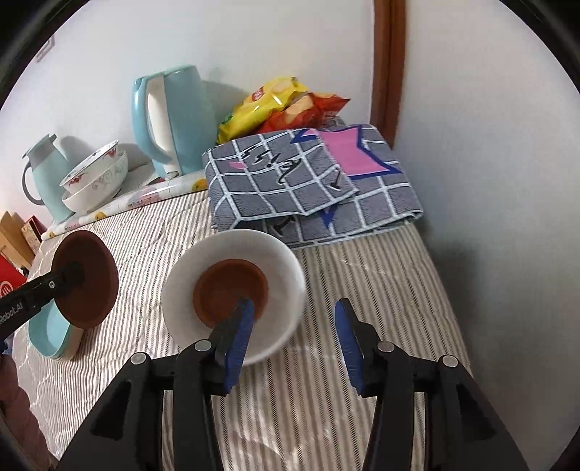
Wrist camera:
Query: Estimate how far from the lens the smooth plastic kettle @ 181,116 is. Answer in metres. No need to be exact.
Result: Roughly 0.28 metres from the viewpoint.
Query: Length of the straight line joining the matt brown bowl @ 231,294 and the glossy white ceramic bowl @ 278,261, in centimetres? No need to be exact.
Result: 5 centimetres
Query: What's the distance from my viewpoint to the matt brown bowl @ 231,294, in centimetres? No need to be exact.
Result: Close to 20 centimetres.
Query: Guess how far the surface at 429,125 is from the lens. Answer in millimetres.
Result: Close to 316 millimetres.
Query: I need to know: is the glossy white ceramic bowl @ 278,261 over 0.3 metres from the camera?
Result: no
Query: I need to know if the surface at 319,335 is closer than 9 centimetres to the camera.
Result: no
